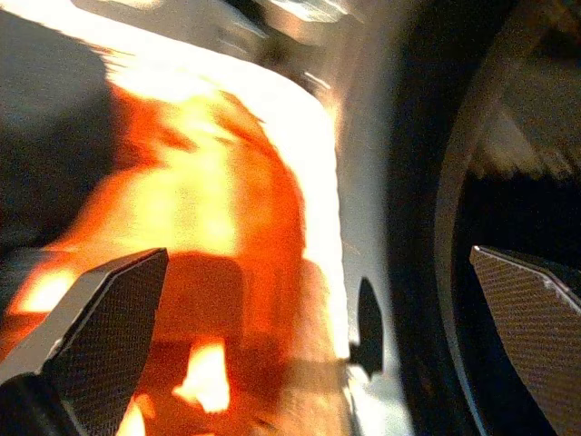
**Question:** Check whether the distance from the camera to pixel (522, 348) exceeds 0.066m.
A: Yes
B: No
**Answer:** A

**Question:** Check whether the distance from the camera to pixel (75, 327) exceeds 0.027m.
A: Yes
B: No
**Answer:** A

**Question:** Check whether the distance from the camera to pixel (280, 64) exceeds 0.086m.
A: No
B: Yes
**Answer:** B

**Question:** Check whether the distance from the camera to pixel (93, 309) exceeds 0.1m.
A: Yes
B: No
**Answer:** B

